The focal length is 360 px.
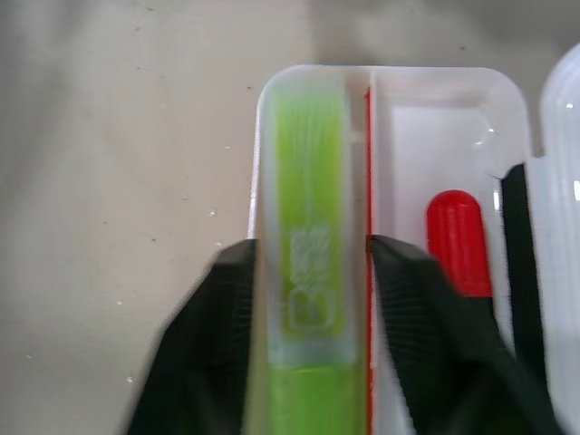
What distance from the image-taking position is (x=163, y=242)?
0.467 ft

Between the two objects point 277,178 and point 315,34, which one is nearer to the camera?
point 277,178

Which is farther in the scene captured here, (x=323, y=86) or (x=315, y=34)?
(x=315, y=34)

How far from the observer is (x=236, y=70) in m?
0.155

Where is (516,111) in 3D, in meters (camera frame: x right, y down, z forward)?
(0.083, -0.038, 0.126)

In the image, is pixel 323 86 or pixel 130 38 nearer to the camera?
pixel 323 86

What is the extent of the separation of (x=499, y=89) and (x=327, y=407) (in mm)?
126

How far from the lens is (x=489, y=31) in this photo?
0.151 meters

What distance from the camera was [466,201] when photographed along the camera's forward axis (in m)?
0.117

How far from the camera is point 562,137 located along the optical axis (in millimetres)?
110

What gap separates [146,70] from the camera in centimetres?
15.7

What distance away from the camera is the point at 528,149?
0.394 ft

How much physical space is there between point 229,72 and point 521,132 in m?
0.116

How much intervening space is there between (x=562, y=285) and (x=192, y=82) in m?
0.155

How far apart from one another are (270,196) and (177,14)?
111 mm

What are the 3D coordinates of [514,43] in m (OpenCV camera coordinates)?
(0.097, -0.073, 0.149)

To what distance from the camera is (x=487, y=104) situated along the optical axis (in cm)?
13.5

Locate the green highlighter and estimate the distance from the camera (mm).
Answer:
(308, 264), 102 mm
